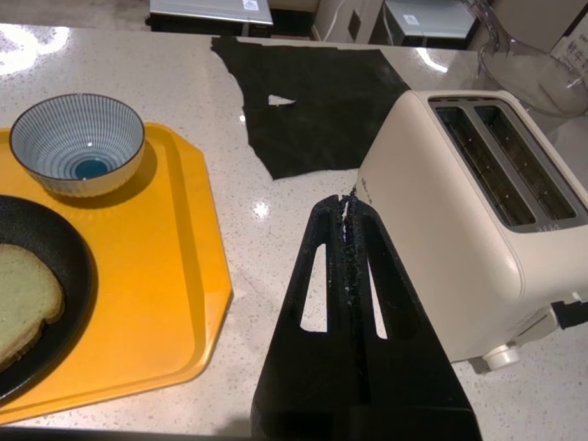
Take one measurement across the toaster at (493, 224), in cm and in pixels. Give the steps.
Real size ≈ 23.0 cm
Endpoints: (419, 91), (553, 330)
Size in pixels = sqrt((553 - 419)^2 + (330 - 91)^2) = 274 px
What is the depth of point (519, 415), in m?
0.39
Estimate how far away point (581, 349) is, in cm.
45.2
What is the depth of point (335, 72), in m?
0.63
